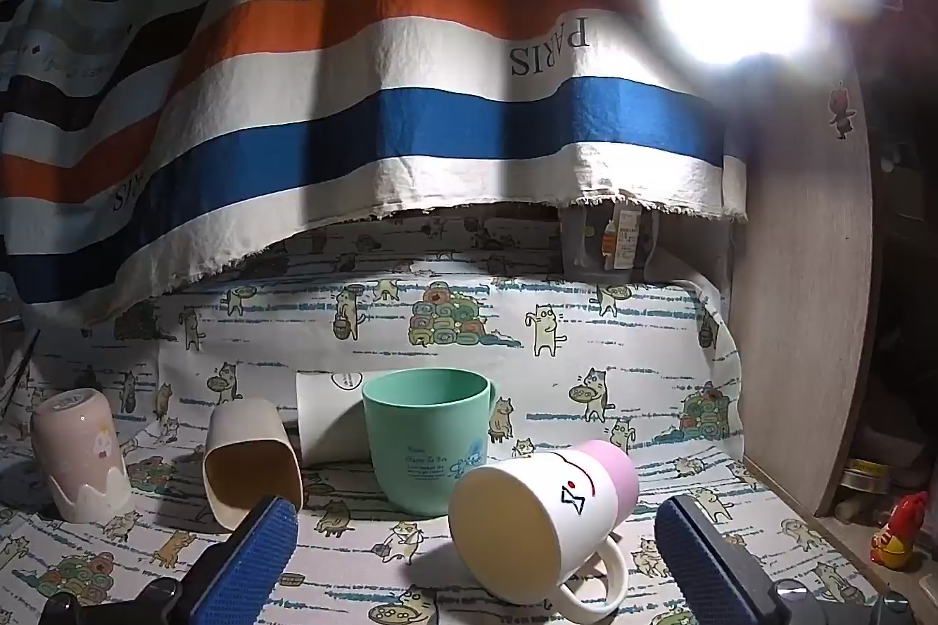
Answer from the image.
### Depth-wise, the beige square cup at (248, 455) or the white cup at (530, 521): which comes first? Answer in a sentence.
Between the beige square cup at (248, 455) and the white cup at (530, 521), the one closer to the camera is the white cup.

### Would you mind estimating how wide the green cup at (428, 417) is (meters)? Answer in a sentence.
The span of the green cup at (428, 417) from edge to edge is 0.081 m.

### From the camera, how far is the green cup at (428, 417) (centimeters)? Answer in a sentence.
In this image, the depth of the green cup at (428, 417) is roughly 26.2 cm.

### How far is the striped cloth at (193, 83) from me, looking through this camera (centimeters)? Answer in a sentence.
Measured from the camera, the striped cloth at (193, 83) is 26.0 cm away.

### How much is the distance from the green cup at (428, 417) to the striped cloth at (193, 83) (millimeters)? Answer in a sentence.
The actual distance between the green cup at (428, 417) and the striped cloth at (193, 83) is close to 365 mm.

